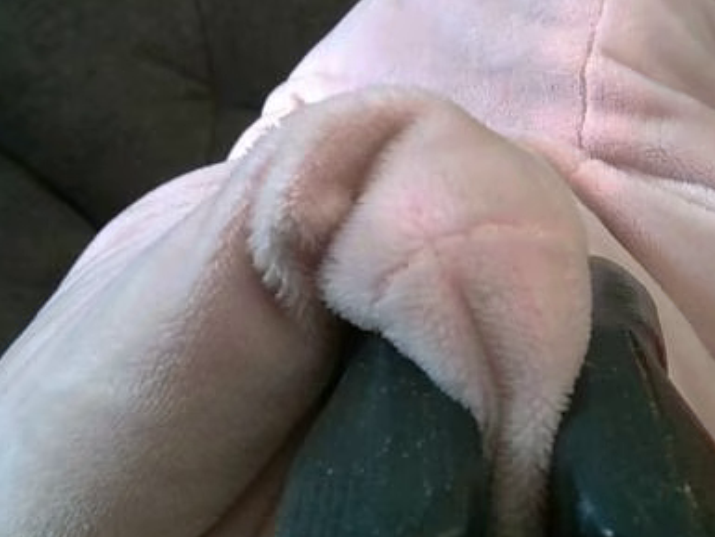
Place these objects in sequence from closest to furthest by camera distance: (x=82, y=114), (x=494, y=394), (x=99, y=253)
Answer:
(x=494, y=394), (x=99, y=253), (x=82, y=114)

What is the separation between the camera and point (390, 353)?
0.222 feet

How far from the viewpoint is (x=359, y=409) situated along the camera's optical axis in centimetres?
6.3

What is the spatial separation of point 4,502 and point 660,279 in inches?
3.77

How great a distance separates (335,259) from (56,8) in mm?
481

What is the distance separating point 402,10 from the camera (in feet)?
0.536

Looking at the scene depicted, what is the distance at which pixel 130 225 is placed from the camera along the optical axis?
0.407ft

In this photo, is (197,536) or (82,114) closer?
(197,536)

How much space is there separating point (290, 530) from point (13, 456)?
0.039 metres

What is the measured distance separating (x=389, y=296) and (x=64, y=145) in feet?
1.644

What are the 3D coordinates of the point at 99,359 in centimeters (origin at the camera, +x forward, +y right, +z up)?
(7.8, -2.6, -0.9)

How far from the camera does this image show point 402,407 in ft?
0.201

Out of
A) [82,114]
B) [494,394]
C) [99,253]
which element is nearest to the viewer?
[494,394]

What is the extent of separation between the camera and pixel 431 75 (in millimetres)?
145

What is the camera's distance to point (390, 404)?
6.2 centimetres

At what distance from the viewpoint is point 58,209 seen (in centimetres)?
53.4

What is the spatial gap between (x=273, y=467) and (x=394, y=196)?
3.3cm

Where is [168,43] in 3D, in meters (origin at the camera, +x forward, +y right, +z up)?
(0.514, -0.127, 0.153)

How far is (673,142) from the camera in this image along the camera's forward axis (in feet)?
0.429

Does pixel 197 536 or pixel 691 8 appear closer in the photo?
pixel 197 536

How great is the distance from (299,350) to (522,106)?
0.275 feet

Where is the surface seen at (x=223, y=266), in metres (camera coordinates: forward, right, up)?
(0.070, -0.012, 0.000)
